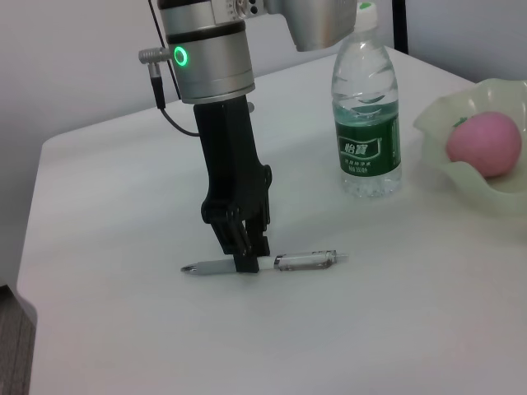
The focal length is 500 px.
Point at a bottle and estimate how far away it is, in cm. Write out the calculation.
Location: (366, 106)
Endpoints: (332, 101), (398, 98)
Apparent span = √((398 - 332)² + (101 - 98)²) = 66 px
Real span ≈ 5.8 cm
Distance = focal length · real span / apparent span = 500 · 5.8 / 66 = 43.9 cm
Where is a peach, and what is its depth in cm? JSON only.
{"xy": [487, 144], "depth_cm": 45.2}
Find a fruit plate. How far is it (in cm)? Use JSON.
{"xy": [436, 132], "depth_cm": 49.6}
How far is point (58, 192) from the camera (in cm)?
63.3
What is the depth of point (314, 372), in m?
0.337
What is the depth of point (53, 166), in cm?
70.3
